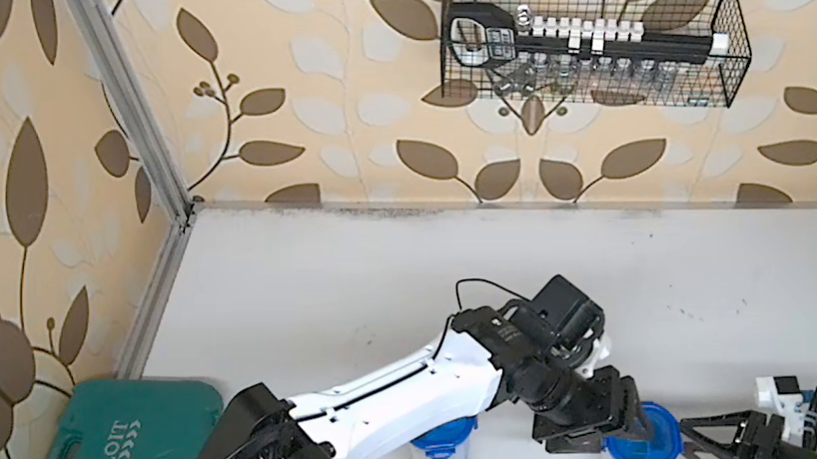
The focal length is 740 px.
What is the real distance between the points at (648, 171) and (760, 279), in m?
0.248
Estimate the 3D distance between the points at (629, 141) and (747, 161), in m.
0.198
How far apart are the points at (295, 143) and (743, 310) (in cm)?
73.9
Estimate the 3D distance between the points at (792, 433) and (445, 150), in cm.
66.8
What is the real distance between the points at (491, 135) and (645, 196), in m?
0.287
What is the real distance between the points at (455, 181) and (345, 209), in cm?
19.1
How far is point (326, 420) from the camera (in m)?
0.505
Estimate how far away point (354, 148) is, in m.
1.175
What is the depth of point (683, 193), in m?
1.242
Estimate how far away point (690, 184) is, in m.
1.226
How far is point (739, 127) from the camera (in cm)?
113.6
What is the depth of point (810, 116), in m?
1.118
